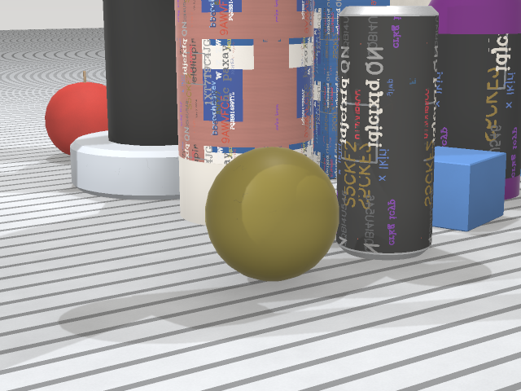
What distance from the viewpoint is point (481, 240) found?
1.757 feet

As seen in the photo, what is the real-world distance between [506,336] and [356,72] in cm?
16.5

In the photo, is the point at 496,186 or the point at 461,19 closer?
the point at 496,186

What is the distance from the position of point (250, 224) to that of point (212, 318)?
4.8cm

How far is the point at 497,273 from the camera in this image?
47.1 centimetres

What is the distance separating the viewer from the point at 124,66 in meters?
0.67

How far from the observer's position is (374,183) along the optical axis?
1.592 ft

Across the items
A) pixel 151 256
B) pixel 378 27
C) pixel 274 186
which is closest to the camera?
pixel 274 186

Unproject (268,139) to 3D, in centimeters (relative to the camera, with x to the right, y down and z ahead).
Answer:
(0.5, -3.4, 56.0)

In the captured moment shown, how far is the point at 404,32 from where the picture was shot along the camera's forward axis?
468mm

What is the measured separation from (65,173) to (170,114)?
13.6cm

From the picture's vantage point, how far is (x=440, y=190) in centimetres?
56.1

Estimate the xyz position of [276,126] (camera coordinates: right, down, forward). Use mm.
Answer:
(10, -42, 561)

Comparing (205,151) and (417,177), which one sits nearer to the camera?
(417,177)

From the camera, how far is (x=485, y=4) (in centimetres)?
61.4

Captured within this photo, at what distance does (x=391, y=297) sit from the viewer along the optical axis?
43.4cm

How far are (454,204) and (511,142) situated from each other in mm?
108
